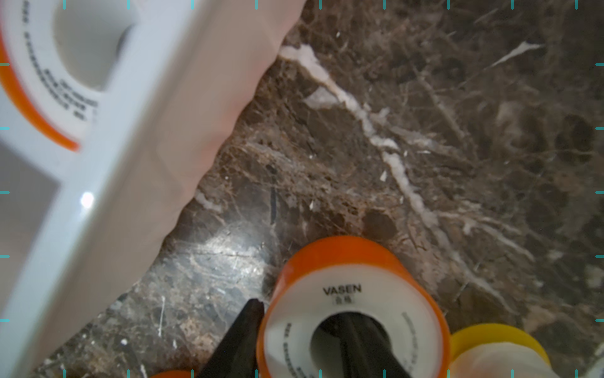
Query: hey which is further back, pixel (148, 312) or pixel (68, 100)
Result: pixel (148, 312)
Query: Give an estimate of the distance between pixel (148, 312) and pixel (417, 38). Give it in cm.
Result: 17.6
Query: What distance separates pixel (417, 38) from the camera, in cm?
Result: 8.4
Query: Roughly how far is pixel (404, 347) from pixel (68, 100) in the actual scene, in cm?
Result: 14.4
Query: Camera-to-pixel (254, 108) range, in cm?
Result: 9.3
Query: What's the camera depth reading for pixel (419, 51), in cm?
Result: 8.5
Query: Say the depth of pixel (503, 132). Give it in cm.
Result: 8.7
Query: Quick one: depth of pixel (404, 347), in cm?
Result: 7.9
